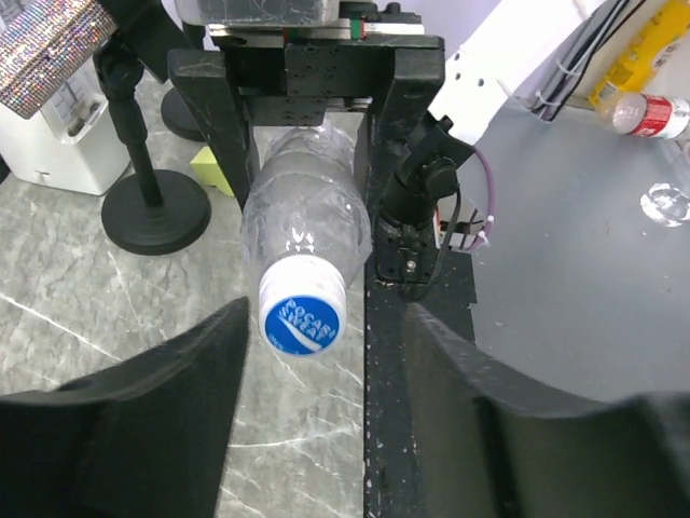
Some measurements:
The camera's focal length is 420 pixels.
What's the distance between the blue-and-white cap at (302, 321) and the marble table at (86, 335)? around 329 millimetres
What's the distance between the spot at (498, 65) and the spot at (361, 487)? around 367 millimetres
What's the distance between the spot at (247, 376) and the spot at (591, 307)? around 392 millimetres
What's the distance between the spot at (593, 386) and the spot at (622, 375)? around 43 millimetres
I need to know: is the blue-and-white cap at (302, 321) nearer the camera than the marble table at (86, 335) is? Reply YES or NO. YES
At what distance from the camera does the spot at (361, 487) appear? around 347 millimetres
